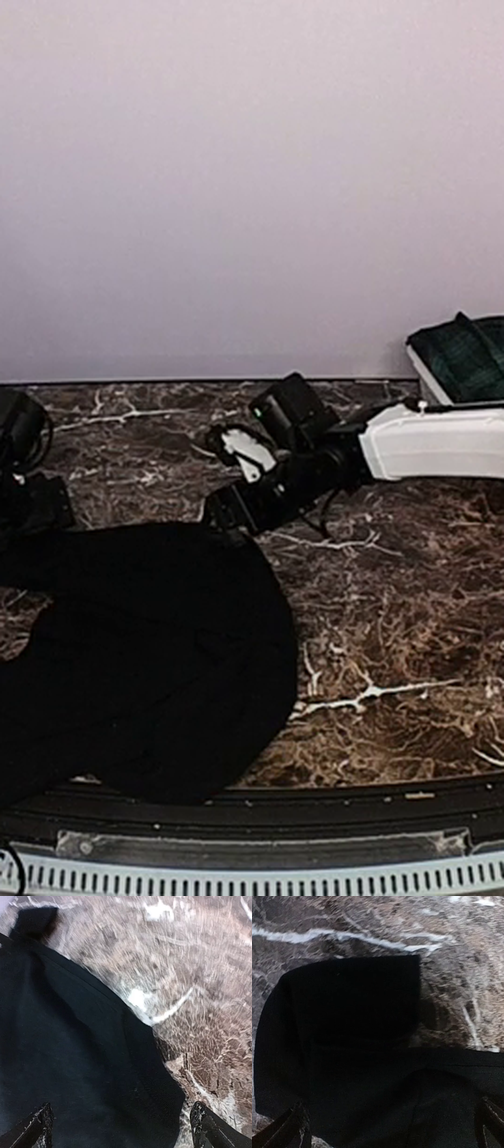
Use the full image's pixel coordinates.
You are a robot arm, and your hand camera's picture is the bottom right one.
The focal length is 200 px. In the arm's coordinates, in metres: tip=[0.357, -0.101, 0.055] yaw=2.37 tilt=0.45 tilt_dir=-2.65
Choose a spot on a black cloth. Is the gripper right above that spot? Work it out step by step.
Black cloth: pixel (351, 1017)
Spot straight below the gripper: (384, 1086)
Offset right in the image ≈ -0.019 m
Offset up in the image ≈ 0.047 m
Image right, in the arm's axes = (cos(yaw), sin(yaw)) = (cos(2.37), sin(2.37)) = (-0.717, 0.697)
Image up, in the arm's axes = (-sin(yaw), cos(yaw)) = (-0.697, -0.717)
Move = offset right × image right + offset up × image up = -0.019 × (-0.717, 0.697) + 0.047 × (-0.697, -0.717) = (-0.019, -0.047) m
New position = tip + move = (0.357, -0.101) + (-0.019, -0.047) = (0.338, -0.148) m
Length of the move = √((-0.019)² + (-0.047)²) = 0.051 m
Lined up (within 0.02 m)? 0.051 ≥ 0.02, so no
